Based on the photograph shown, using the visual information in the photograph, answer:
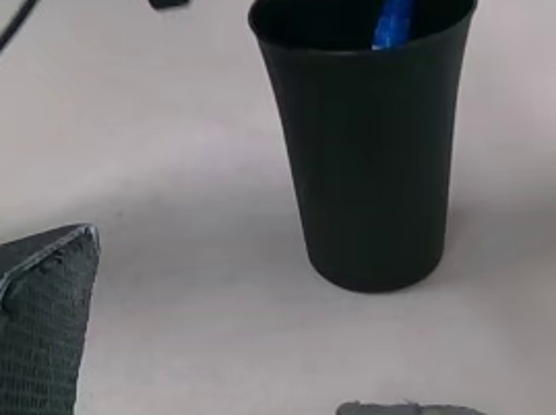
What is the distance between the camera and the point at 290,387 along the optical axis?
29.6cm

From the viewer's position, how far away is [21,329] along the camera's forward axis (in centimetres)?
7.6

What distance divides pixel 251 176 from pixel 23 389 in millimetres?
335

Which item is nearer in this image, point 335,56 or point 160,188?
point 335,56

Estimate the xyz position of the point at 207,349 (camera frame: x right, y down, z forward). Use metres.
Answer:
(-0.027, 0.055, 0.315)

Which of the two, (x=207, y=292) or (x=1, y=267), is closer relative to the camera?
(x=1, y=267)

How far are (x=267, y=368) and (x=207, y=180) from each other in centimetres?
13.3

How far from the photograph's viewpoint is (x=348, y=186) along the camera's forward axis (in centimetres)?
30.2

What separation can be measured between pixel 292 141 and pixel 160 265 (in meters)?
0.09

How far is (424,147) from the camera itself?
296mm

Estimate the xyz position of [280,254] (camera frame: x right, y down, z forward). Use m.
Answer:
(0.001, 0.021, 0.358)

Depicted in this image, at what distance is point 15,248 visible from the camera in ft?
0.28

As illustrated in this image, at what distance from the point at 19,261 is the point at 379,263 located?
252 millimetres

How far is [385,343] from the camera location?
0.31m

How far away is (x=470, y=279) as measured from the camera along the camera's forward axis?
33.1cm

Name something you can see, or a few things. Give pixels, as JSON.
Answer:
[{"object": "cup", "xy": [366, 131]}]

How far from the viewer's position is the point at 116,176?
428mm
